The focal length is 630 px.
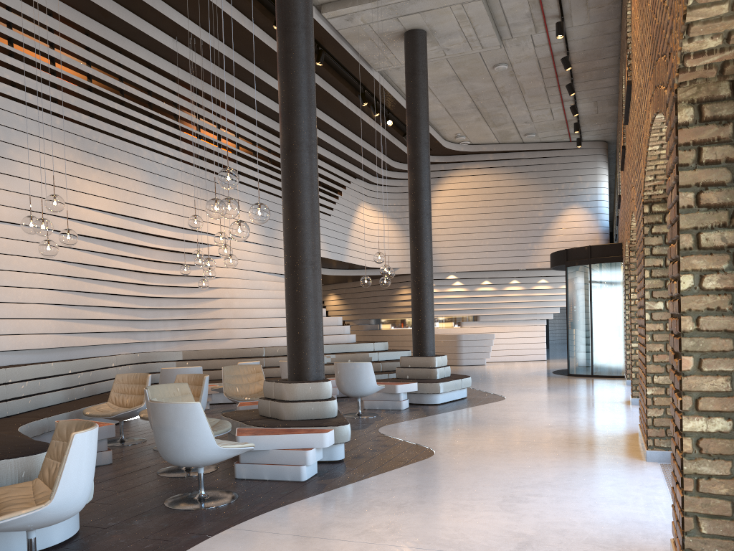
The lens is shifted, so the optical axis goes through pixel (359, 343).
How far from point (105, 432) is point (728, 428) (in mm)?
5201

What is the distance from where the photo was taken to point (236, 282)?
11390 millimetres

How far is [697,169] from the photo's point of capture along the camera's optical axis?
8.86ft

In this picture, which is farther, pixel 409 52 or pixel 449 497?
pixel 409 52

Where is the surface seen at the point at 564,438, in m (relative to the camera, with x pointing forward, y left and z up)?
(6.58, -2.13, -0.99)

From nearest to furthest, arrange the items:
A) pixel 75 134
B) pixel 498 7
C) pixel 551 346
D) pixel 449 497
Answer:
1. pixel 449 497
2. pixel 75 134
3. pixel 498 7
4. pixel 551 346

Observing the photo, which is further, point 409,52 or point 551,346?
point 551,346

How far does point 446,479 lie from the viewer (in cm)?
501

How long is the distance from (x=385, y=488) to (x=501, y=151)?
578 inches

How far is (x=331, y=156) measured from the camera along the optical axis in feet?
49.6

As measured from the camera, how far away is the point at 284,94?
20.4 feet

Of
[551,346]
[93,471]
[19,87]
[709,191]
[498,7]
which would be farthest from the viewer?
[551,346]

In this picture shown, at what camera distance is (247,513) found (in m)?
4.28

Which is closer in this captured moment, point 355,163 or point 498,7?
point 498,7

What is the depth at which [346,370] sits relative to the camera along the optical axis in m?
8.47

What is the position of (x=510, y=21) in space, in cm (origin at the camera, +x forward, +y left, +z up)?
(1034, -247, 528)

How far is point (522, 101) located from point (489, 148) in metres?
3.28

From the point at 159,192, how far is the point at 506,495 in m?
7.27

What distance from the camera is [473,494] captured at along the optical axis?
4.55 m

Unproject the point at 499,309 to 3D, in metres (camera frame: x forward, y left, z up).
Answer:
(19.14, -4.23, 1.04)

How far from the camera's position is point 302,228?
6.22 m

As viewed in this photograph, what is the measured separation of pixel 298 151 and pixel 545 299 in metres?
14.3

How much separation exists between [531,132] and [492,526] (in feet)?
48.3
